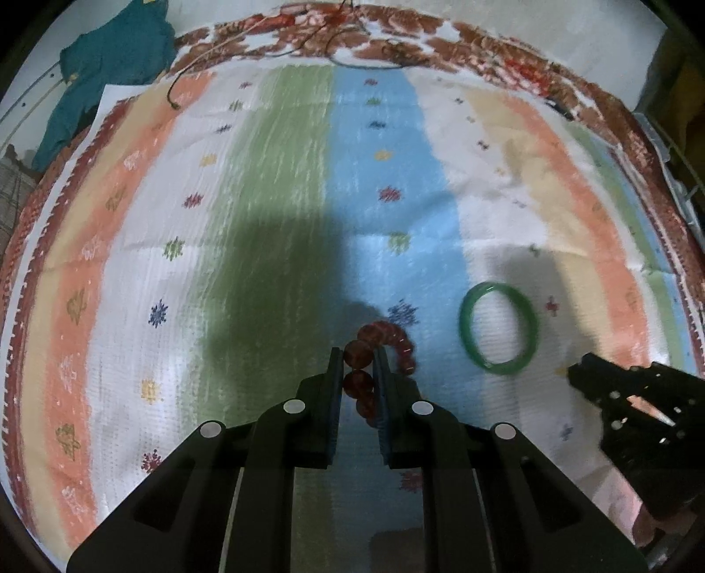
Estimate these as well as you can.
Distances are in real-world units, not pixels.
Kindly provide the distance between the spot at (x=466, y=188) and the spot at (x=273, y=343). 229 mm.
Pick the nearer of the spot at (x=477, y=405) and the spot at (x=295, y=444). The spot at (x=295, y=444).
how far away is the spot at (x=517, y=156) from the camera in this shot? 289 mm.
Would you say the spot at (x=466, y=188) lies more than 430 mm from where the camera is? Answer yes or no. No.
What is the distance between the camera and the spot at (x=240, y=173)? 233 mm.
